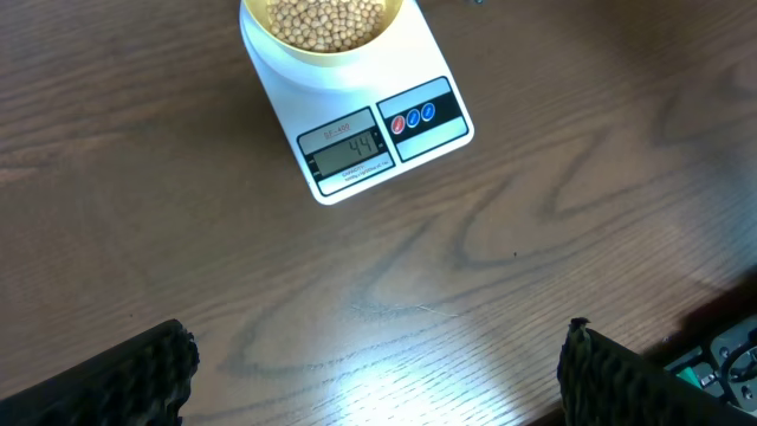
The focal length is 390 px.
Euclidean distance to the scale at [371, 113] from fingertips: 25.8 centimeters
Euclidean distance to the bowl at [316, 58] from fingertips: 22.9 centimeters
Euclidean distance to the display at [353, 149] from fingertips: 24.5 centimeters
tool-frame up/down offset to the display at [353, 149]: down by 2.2 centimeters
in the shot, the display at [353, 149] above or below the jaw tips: above
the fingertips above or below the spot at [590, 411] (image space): above
